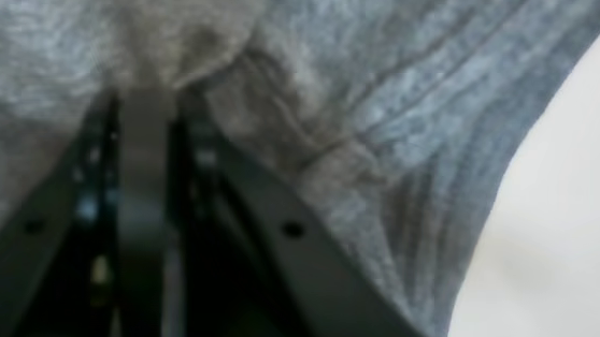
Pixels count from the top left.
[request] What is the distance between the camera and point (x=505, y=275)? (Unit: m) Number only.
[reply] 0.178
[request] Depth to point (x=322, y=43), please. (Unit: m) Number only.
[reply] 0.133
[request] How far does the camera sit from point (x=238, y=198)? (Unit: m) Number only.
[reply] 0.089
